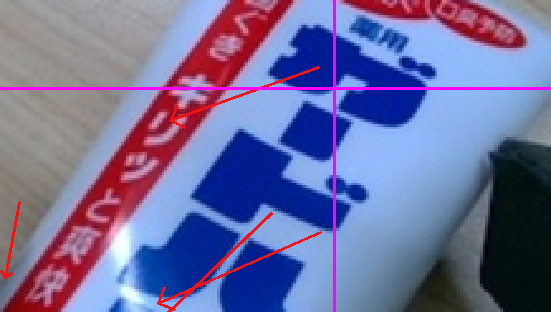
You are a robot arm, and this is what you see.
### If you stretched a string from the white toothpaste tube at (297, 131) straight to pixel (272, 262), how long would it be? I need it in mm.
19 millimeters

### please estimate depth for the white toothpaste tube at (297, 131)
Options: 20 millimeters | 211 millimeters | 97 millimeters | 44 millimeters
97 millimeters

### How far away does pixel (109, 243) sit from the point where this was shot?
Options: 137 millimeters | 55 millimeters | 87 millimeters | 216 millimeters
87 millimeters

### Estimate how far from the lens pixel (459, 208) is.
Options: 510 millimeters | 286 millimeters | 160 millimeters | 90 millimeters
90 millimeters

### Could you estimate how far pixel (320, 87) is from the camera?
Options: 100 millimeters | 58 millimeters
100 millimeters

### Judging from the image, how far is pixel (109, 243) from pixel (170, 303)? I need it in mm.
11 millimeters

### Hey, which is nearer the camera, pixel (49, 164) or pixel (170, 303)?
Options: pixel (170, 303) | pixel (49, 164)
pixel (170, 303)

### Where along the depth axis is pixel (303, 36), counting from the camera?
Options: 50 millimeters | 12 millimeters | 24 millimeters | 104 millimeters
104 millimeters

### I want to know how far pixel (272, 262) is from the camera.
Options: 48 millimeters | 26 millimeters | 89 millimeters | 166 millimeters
89 millimeters

